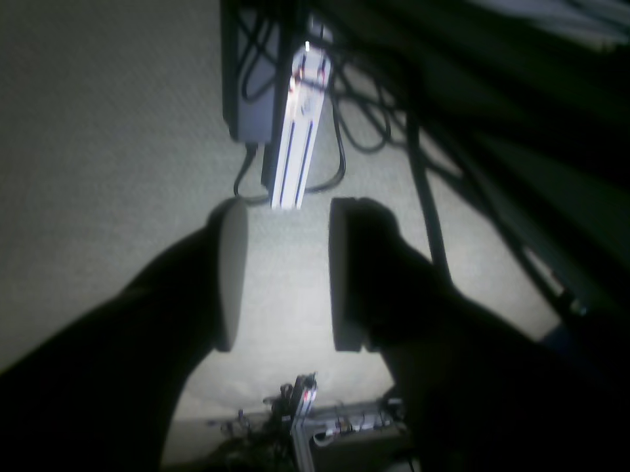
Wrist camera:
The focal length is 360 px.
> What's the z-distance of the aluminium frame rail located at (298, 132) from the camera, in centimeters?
Depth: 58.2 centimetres.
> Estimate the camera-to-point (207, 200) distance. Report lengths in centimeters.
Point (207, 200) sits about 68.2 centimetres away.
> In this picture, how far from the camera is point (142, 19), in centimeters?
Around 46.5 centimetres.
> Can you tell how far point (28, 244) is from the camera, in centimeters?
That's 67.7 centimetres.
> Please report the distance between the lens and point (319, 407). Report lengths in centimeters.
Maybe 150.4 centimetres.
